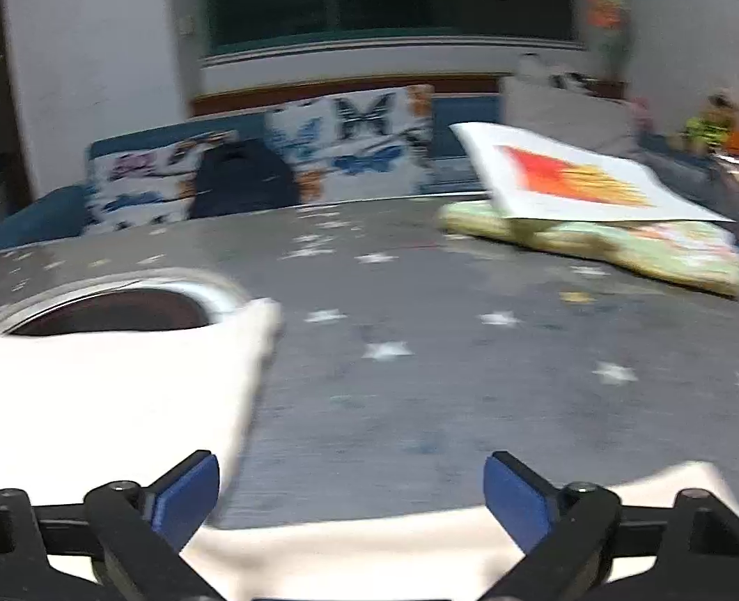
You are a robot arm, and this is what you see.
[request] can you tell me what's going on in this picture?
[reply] a gripper with blue pads is held over a grey surface with some cream fabric on it, and there's a blue couch with cushions in the background.
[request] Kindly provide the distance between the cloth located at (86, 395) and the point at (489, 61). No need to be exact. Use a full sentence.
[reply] A straight line from the cloth located at (86, 395) to the point at (489, 61) would be 2.7 metres long.
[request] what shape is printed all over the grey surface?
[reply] stars
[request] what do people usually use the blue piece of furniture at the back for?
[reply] sitting and relaxing
